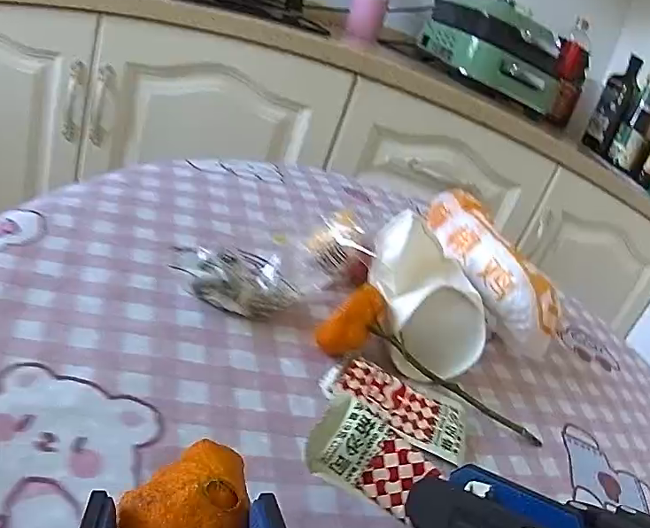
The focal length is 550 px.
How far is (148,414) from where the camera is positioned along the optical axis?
190 millimetres

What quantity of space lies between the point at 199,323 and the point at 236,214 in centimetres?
12.4

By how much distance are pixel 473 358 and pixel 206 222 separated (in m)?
0.175

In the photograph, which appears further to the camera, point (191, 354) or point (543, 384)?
point (543, 384)

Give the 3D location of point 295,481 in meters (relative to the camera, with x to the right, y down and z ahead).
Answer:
(-0.009, 0.079, 0.191)

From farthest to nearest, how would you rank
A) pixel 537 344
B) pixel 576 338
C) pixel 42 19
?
pixel 42 19
pixel 576 338
pixel 537 344

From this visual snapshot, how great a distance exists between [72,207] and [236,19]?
57.3 centimetres

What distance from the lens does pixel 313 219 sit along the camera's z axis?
38.8cm

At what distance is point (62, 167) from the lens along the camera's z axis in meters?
0.845

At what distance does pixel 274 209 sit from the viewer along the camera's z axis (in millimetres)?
379

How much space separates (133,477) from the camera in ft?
0.537

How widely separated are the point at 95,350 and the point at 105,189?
0.151m

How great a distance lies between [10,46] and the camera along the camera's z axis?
0.723m

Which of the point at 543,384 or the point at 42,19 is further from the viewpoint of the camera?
the point at 42,19

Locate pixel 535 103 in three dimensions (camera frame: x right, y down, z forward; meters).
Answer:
(0.420, -0.321, 0.986)

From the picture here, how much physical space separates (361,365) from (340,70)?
66.6cm

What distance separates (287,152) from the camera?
2.889 feet

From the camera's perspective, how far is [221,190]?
376 mm

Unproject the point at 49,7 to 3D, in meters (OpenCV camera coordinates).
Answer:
(-0.385, -0.418, 0.705)

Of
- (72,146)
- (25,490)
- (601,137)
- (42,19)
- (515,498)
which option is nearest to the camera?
(25,490)

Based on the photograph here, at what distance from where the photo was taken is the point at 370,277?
289mm

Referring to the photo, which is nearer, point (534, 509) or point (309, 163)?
point (534, 509)

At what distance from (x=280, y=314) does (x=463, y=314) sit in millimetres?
93
